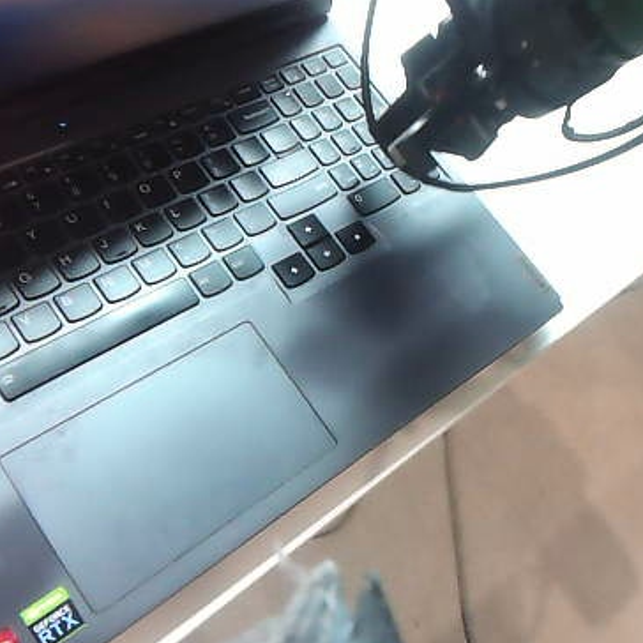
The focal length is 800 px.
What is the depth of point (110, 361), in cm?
36.2
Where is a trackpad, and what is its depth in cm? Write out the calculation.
Pixel: (147, 472)
Opposite edges: (123, 389), (216, 529)
Size in pixels = √((216 - 123)² + (529 - 389)²) = 168 px
True size ≈ 7.4 cm
Depth = focal length · true size / size in pixels = 800 · 7.4 / 168 = 35.2 cm
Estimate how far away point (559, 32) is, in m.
0.32
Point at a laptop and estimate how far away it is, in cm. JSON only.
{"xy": [151, 292], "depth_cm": 38.2}
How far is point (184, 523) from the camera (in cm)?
33.9
